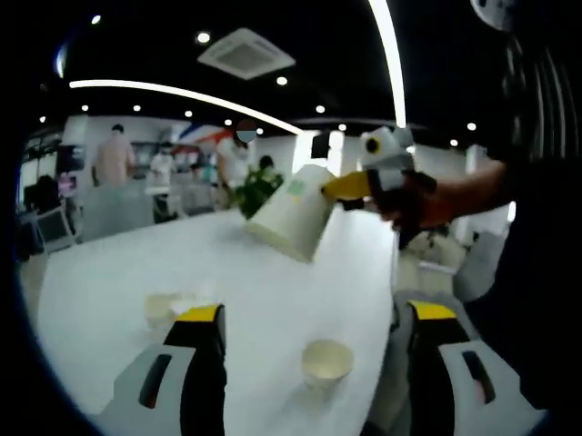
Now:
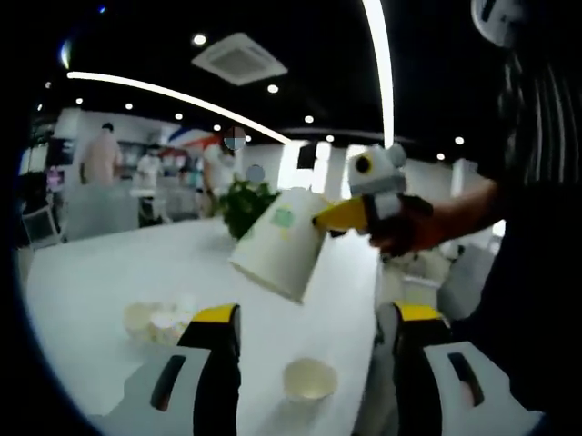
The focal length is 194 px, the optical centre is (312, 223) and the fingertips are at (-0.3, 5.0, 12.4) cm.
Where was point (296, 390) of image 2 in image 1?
[313, 372]
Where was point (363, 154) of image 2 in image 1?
[372, 136]
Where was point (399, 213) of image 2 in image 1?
[403, 186]
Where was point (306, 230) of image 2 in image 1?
[315, 198]
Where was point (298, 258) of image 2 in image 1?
[308, 224]
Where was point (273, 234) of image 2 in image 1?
[287, 201]
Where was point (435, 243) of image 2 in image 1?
[444, 221]
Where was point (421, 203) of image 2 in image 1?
[425, 179]
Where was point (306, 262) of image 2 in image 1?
[316, 228]
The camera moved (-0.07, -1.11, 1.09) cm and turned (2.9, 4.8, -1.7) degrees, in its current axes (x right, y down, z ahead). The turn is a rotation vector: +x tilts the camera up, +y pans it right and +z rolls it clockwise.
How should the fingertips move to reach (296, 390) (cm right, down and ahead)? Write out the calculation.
Same point in image 1: (313, 372)
Lens distortion: too large to triangulate
Estimated depth ≈ 17.2 cm
Right of the camera ≈ -1.9 cm
Down from the camera ≈ 20.5 cm
From the fingertips = (right, down, depth) - fingertips = (-1.9, 20.5, 17.2) - (-0.3, 5.0, 12.4) = (-1.6, 15.5, 4.8) cm
Between the fingers? no
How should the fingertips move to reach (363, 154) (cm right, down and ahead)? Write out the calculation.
Same point in image 1: (372, 136)
Lens distortion: too large to triangulate
Estimated depth ≈ 24.3 cm
Right of the camera ≈ 6.9 cm
Down from the camera ≈ -9.2 cm
From the fingertips = (right, down, depth) - fingertips = (6.9, -9.2, 24.3) - (-0.3, 5.0, 12.4) = (7.2, -14.2, 11.9) cm
Between the fingers? no
